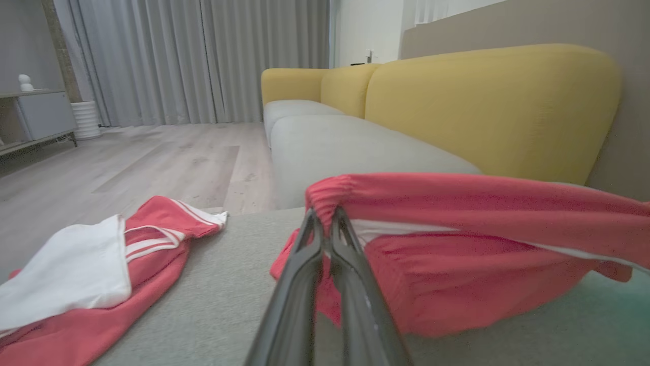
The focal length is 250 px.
The distance between the lens and the yellow backrest seen at (482, 102) is 748 mm.
Weighing the spot at (263, 144) against the spot at (298, 184) for camera distance, the nearer is the spot at (298, 184).
The distance from the camera to the spot at (139, 162) is 1750 mm.
From the yellow backrest seen at (482, 102) to the spot at (139, 162) it is 2078 mm.
